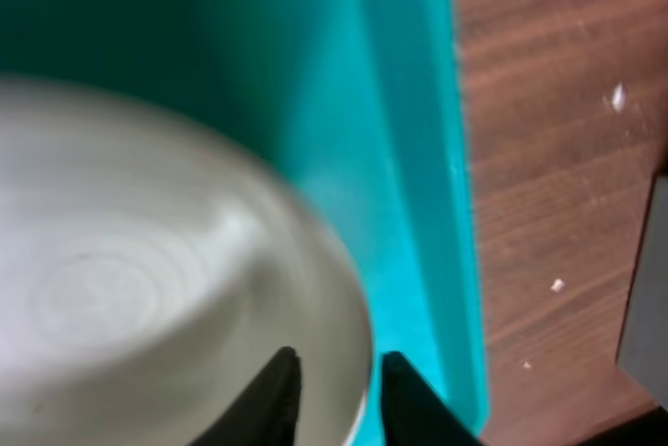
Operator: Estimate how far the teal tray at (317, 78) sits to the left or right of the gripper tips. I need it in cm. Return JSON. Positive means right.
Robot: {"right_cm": -0.5}
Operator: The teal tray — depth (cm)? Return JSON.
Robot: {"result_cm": 10.0}
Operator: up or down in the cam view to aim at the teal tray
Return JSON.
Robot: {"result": "up"}
